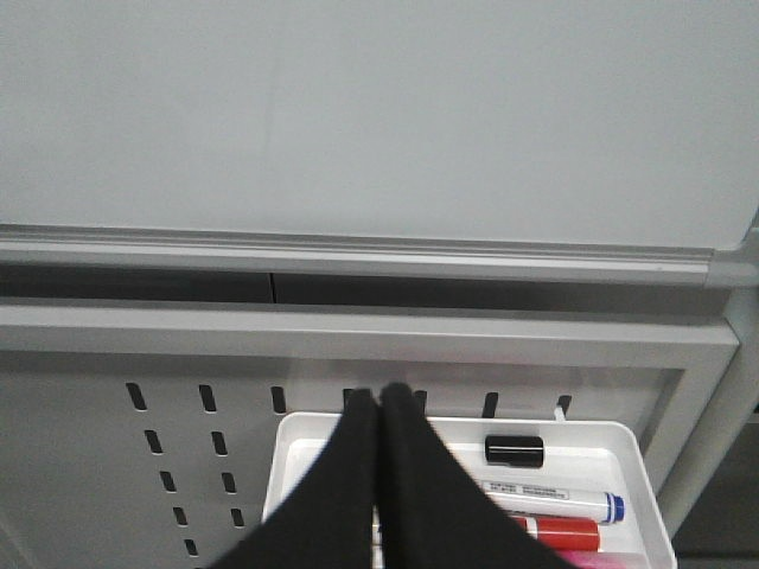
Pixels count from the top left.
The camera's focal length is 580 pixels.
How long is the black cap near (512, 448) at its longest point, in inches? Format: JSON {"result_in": 1.3}
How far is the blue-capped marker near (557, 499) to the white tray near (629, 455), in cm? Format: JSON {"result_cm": 5.3}
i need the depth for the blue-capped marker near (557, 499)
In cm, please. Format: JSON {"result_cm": 30.5}
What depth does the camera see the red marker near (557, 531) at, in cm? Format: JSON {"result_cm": 29.0}
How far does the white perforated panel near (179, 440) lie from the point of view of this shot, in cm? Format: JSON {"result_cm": 35.7}
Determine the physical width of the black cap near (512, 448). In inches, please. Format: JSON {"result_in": 0.7}
